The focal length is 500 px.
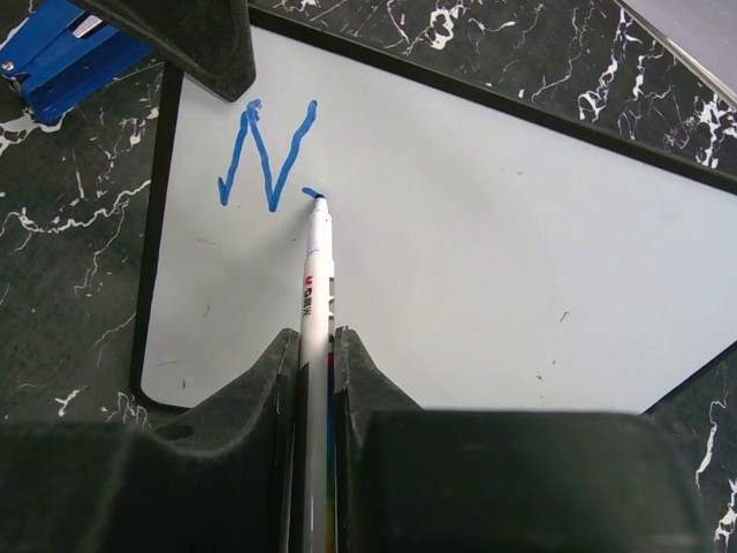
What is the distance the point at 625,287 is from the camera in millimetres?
232

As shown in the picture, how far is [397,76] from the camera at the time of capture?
0.16m

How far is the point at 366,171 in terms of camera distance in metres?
0.18

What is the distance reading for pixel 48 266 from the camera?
0.904ft

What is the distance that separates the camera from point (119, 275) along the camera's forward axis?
28.9cm

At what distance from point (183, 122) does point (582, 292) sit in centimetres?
18.2

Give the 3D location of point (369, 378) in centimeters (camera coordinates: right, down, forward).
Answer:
(0.0, 2.1, 10.1)

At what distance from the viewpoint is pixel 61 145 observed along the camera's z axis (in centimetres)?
29.1

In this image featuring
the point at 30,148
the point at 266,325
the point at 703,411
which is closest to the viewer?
the point at 266,325

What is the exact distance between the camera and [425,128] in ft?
0.56

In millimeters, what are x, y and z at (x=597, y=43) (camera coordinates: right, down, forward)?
(221, -226, 494)

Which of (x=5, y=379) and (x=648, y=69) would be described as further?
(x=648, y=69)

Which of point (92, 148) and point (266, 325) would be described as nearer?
point (266, 325)

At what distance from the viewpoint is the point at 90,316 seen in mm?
279

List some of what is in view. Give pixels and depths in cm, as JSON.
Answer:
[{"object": "marker", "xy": [316, 259], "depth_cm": 16.1}, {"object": "whiteboard", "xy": [522, 254], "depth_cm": 21.3}]

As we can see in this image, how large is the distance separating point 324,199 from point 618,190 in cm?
11.2

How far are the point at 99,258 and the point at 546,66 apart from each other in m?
0.41

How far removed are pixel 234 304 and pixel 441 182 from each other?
4.12 inches
